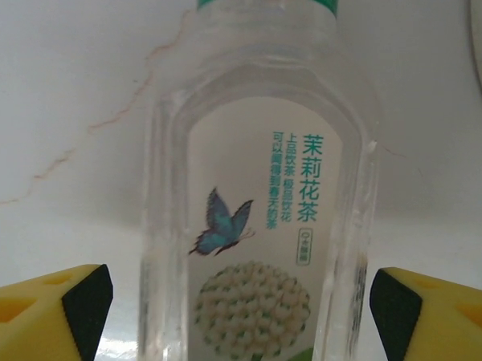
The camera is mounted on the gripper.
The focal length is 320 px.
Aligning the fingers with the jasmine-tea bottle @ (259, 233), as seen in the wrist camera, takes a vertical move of thirty millimetres up.
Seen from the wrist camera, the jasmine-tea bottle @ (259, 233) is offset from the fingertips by three millimetres right.
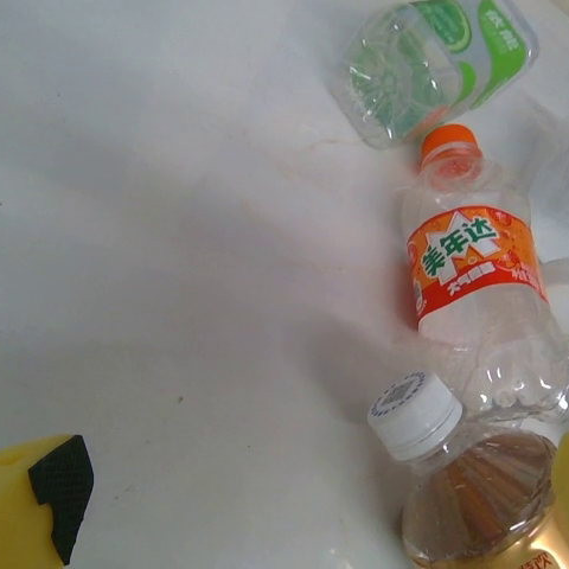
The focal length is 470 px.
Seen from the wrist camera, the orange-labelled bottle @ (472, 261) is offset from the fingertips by sixty-two millimetres right.
